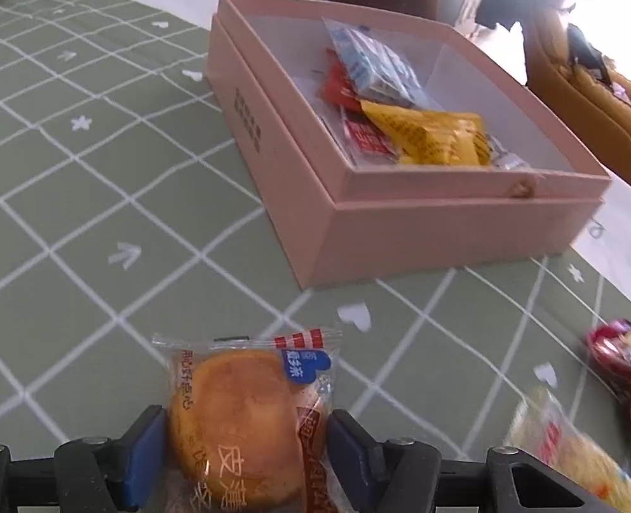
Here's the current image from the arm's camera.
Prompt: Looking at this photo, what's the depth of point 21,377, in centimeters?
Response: 15.2

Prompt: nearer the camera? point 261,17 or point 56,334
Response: point 56,334

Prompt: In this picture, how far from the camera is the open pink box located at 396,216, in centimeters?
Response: 19.7

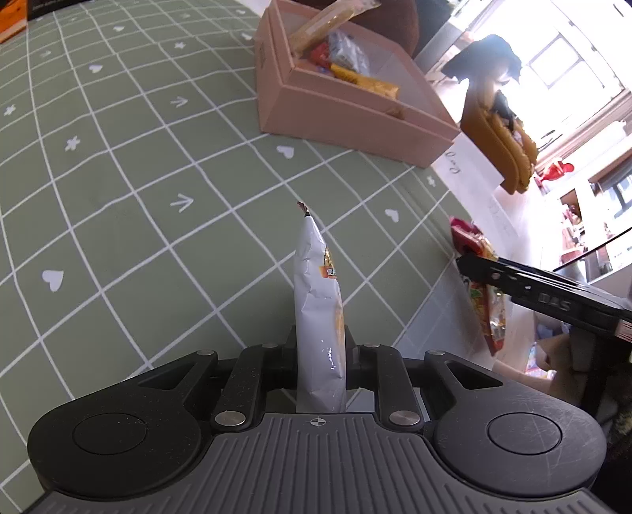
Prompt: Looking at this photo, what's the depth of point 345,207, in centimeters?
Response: 23.9

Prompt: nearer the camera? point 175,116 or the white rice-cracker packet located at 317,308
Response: white rice-cracker packet located at 317,308

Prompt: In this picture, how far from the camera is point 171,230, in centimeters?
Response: 16.9

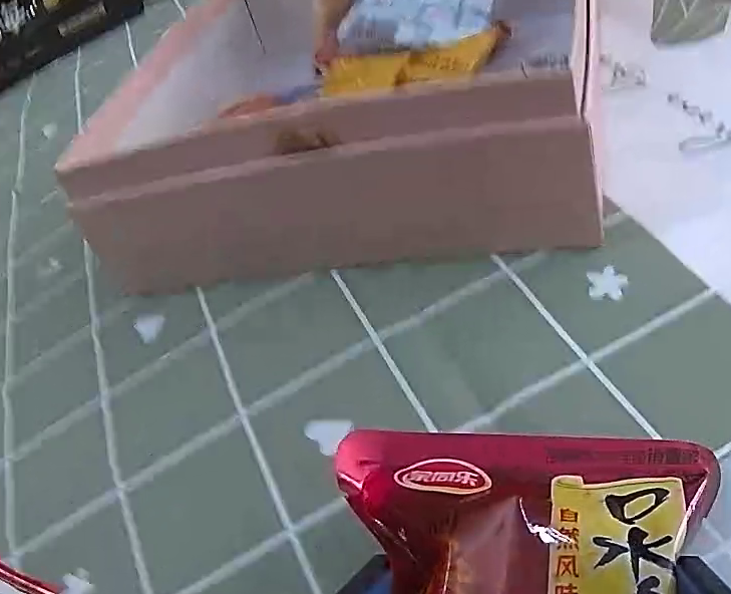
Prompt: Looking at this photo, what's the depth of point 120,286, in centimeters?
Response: 31.4

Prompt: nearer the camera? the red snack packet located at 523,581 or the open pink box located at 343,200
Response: red snack packet

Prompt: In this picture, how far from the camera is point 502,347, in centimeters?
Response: 23.1

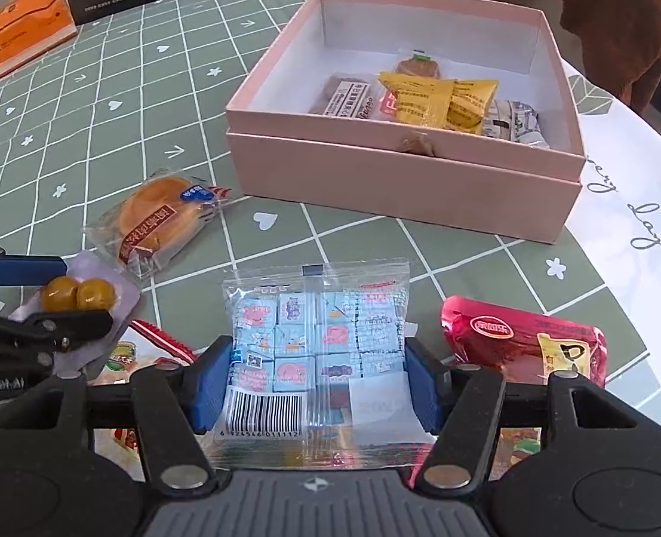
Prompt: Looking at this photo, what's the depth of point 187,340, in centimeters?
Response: 23.0

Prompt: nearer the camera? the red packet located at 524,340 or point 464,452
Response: point 464,452

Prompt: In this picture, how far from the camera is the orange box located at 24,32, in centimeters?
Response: 44.2

